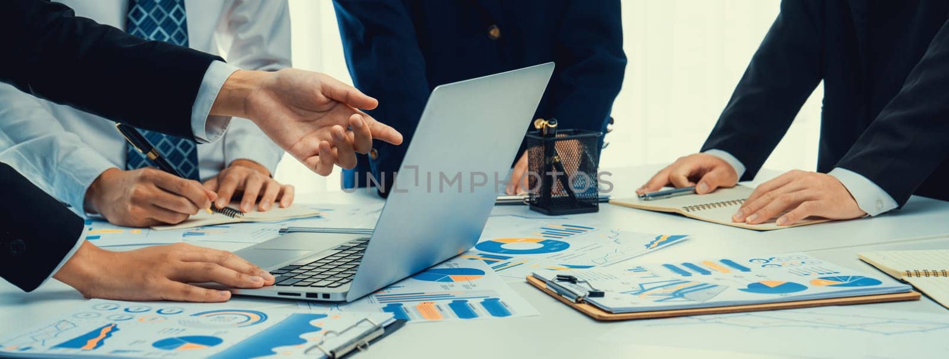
Tell me the distance from the viewpoint to the wooden clipboard at [720, 310].
0.857 m.
Which object is bigger overall: the printed chart document at [721, 284] or the spiral notebook at [708, 207]?
The printed chart document.
farther from camera: the spiral notebook at [708, 207] or the printed chart document at [721, 284]?
The spiral notebook.
The laptop is how far from the camera?
0.889 m.
Roughly how long would you say the laptop is?
0.307 m.
